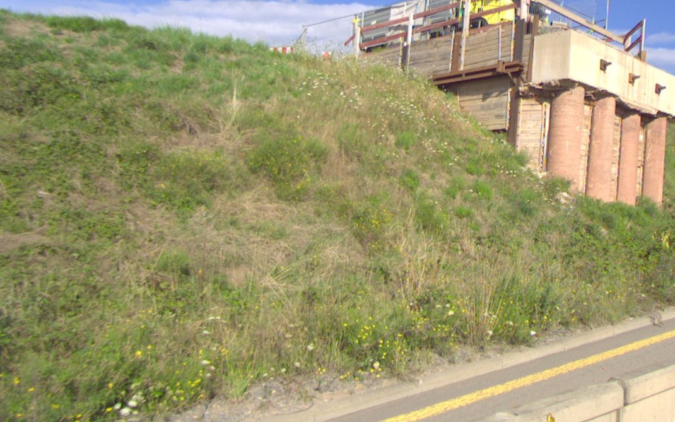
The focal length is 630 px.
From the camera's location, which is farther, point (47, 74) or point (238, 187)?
point (47, 74)

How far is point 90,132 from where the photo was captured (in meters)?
10.2

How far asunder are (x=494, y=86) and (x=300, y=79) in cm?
577

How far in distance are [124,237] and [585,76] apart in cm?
1219

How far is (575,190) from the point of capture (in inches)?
621

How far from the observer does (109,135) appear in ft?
34.0

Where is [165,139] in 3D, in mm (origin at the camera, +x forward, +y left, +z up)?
(11131, 2884, 1183)

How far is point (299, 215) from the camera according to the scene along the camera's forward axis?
10156 mm

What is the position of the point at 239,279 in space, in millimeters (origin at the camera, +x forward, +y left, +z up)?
(8542, 1264, -859)

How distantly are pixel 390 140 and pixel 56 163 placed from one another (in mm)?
6890

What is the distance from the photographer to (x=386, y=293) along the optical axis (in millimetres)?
8337

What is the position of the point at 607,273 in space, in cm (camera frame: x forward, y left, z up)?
(815, -367, -83)

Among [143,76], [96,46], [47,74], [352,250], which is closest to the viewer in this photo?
[352,250]

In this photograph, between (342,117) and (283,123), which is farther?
(342,117)

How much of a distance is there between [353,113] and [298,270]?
6.16 metres

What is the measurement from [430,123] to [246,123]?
5696 millimetres

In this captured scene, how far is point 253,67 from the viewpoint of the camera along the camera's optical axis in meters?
15.0

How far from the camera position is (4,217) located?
8.40 meters

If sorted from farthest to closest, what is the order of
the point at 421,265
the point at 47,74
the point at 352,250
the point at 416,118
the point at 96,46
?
the point at 416,118 → the point at 96,46 → the point at 47,74 → the point at 352,250 → the point at 421,265

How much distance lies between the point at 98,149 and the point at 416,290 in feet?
18.3

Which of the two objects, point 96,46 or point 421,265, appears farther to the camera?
point 96,46

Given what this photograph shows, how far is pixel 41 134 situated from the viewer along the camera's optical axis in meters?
9.82

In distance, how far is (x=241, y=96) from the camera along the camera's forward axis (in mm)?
13402
